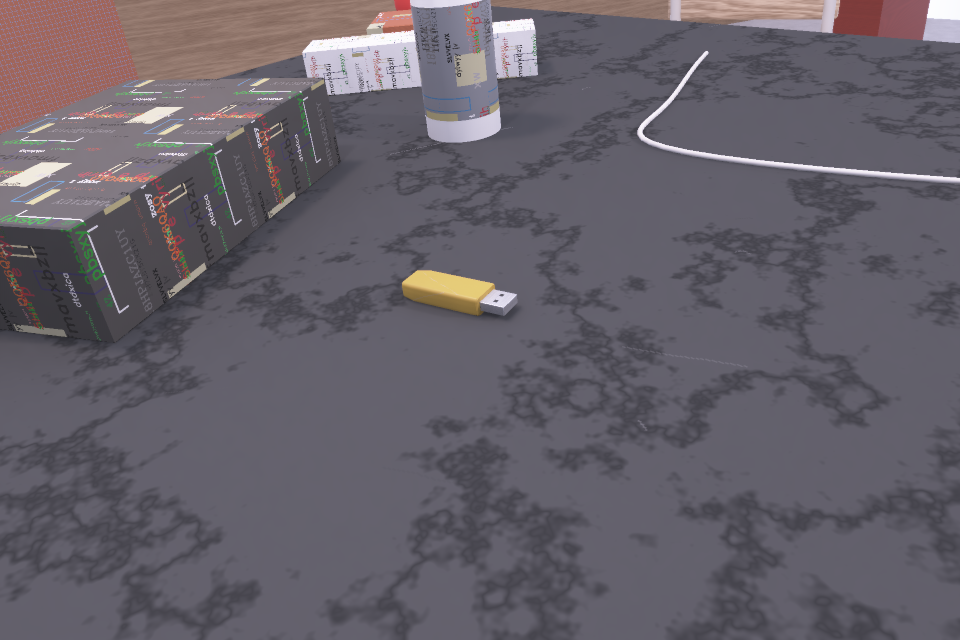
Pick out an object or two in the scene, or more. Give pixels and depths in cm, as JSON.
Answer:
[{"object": "plug", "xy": [457, 293], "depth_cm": 33.7}]

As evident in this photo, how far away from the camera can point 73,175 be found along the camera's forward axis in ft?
1.230

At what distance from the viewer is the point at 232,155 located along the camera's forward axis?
0.413m

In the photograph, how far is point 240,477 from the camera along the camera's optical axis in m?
0.263

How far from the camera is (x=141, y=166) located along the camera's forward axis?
0.376 m

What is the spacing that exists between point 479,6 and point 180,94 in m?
0.198

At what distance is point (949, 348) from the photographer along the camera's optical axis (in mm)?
285

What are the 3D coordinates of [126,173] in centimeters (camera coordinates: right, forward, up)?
(-16.8, 37.0, 7.0)

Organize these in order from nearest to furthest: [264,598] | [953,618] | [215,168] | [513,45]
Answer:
1. [953,618]
2. [264,598]
3. [215,168]
4. [513,45]

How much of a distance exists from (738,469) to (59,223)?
28.2cm

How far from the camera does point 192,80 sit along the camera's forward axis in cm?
52.2

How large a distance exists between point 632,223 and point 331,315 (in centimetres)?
16.1

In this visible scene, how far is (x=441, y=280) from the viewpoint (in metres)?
0.349

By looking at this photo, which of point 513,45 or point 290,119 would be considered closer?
point 290,119

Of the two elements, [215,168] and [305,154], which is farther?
[305,154]

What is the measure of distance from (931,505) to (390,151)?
401mm

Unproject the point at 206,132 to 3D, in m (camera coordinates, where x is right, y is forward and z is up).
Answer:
(-0.146, 0.415, 0.100)

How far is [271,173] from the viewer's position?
0.448 m
